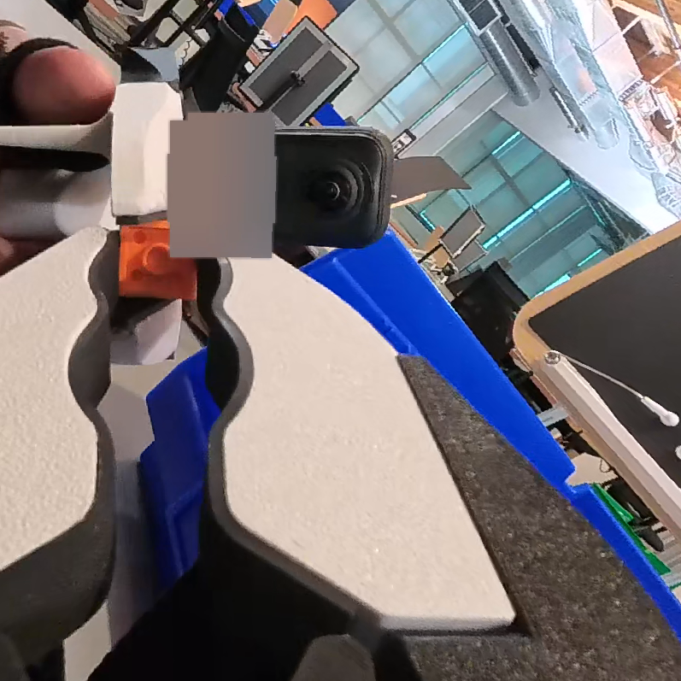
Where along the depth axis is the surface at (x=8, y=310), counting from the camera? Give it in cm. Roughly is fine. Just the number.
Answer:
9
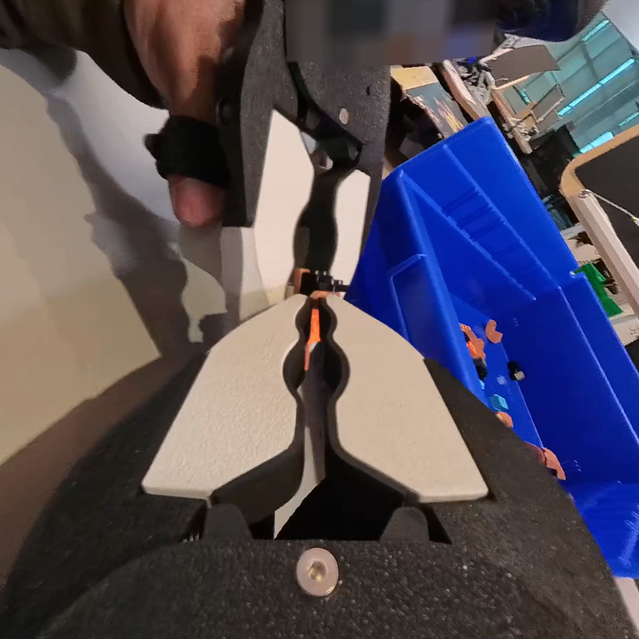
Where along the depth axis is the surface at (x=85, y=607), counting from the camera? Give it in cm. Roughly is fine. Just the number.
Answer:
5
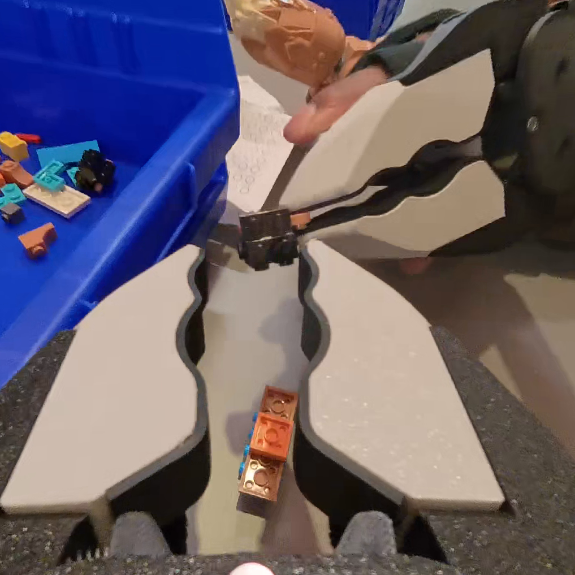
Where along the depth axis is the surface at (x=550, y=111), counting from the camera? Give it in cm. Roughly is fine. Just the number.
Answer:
18
